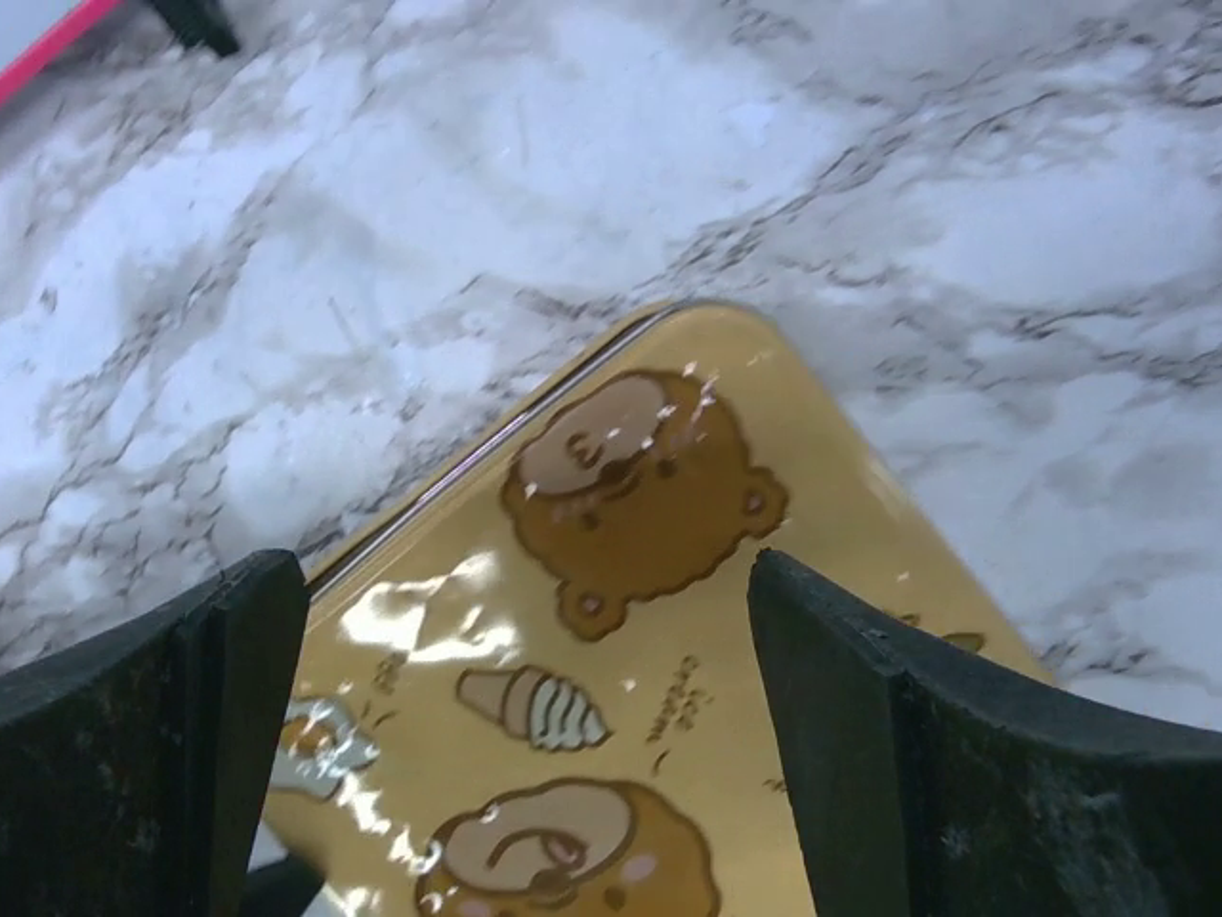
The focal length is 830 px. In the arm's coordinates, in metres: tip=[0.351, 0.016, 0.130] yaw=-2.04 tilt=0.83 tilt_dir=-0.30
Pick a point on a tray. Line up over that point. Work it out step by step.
Tray: pixel (527, 763)
Where the gripper would land: (570, 530)
Error right in the picture ≈ -0.012 m
Error up in the picture ≈ -0.060 m
Picture right, in the arm's axes = (cos(yaw), sin(yaw)) = (cos(-2.04), sin(-2.04)) = (-0.452, -0.892)
Picture up, in the arm's axes = (-sin(yaw), cos(yaw)) = (0.892, -0.452)
Move = error right × picture right + error up × picture up = -0.012 × (-0.452, -0.892) + (-0.060) × (0.892, -0.452) = (-0.048, 0.038) m
New position = tip + move = (0.351, 0.016) + (-0.048, 0.038) = (0.303, 0.054) m
Length of the move = √((-0.048)² + 0.038²) = 0.061 m
Lined up before the move (within 0.02 m)? 0.061 ≥ 0.02, so no
